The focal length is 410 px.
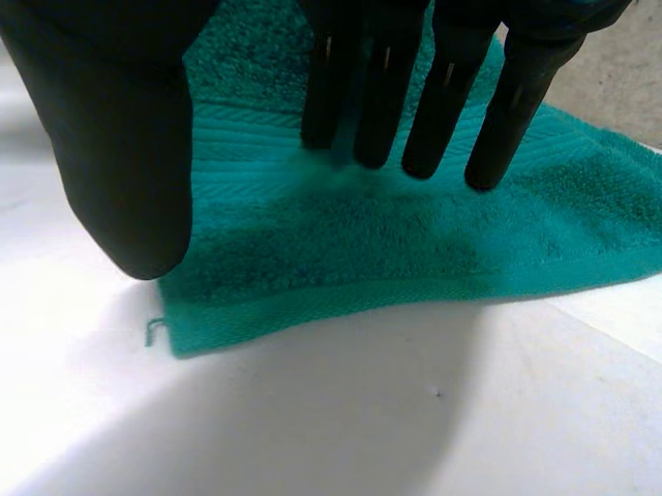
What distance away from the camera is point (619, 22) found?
0.527 metres

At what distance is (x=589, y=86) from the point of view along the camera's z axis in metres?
0.568

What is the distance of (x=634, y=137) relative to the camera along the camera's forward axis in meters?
0.555

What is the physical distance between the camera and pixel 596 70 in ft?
1.828

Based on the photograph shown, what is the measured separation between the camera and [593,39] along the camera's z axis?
550mm

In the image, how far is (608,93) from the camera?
0.557 meters

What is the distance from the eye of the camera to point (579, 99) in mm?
579

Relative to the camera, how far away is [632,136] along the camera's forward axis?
55.7 centimetres
